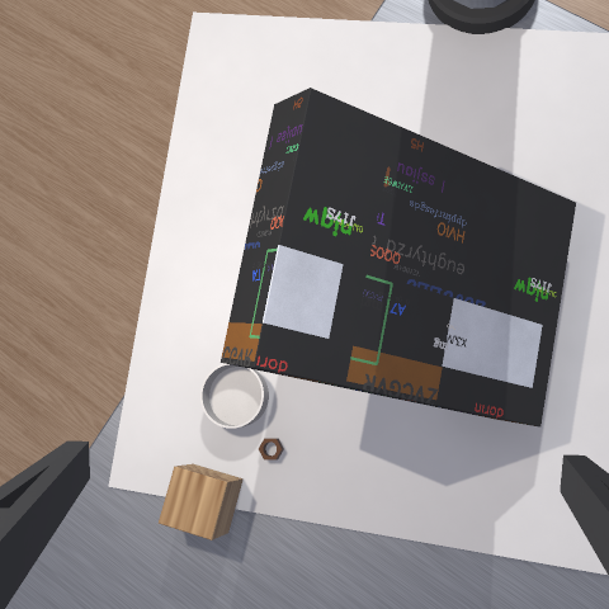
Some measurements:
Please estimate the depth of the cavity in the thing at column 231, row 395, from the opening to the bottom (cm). 1.5 centimeters
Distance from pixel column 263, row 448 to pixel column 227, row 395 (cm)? 5.1 centimeters
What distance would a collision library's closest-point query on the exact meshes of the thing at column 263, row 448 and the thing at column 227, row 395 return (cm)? 1.5 centimeters
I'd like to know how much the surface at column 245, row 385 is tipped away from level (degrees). 0°
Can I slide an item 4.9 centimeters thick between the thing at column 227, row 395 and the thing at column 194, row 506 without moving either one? no
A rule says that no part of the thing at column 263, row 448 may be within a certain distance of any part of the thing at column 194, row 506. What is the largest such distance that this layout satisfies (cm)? 2.3 centimeters
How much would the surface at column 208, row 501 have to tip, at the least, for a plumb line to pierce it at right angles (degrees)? 0°
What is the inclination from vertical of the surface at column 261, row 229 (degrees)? 42°
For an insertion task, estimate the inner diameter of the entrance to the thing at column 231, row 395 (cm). 4.7 centimeters
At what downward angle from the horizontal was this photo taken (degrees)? 75°
